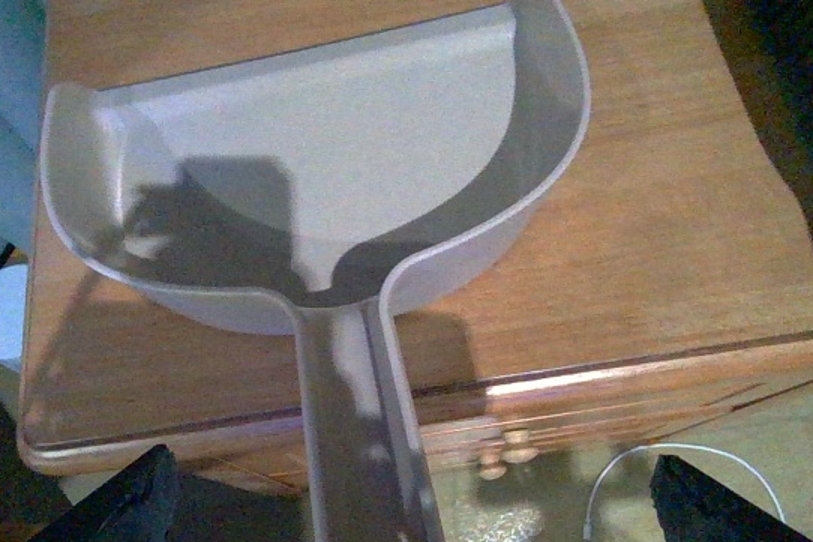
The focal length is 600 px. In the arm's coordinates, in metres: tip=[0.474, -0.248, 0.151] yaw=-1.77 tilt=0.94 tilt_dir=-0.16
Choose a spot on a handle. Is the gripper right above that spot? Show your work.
Handle: pixel (362, 472)
Going straight down, the gripper lands at: (402, 518)
Gap right in the image ≈ -0.011 m
Gap up in the image ≈ 0.014 m
Image right, in the arm's axes = (cos(yaw), sin(yaw)) = (cos(-1.77), sin(-1.77)) = (-0.198, -0.980)
Image up, in the arm's axes = (-sin(yaw), cos(yaw)) = (0.980, -0.198)
Move = gap right × image right + gap up × image up = -0.011 × (-0.198, -0.980) + 0.014 × (0.980, -0.198) = (0.016, 0.008) m
New position = tip + move = (0.474, -0.248) + (0.016, 0.008) = (0.490, -0.240) m
Distance to move = √(0.016² + 0.008²) = 0.018 m
Lined up (within 0.02 m)? 0.018 < 0.02, so yes
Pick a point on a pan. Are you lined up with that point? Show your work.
Pan: pixel (332, 143)
Going straight down, the gripper lands at: (402, 518)
Gap right in the image ≈ -0.030 m
Gap up in the image ≈ 0.180 m
Image right, in the arm's axes = (cos(yaw), sin(yaw)) = (cos(-1.77), sin(-1.77)) = (-0.198, -0.980)
Image up, in the arm's axes = (-sin(yaw), cos(yaw)) = (0.980, -0.198)
Move = gap right × image right + gap up × image up = -0.030 × (-0.198, -0.980) + 0.180 × (0.980, -0.198) = (0.182, -0.006) m
New position = tip + move = (0.474, -0.248) + (0.182, -0.006) = (0.656, -0.254) m
Distance to move = √(0.182² + (-0.006)²) = 0.182 m
Lined up (within 0.02 m)? 0.182 ≥ 0.02, so no
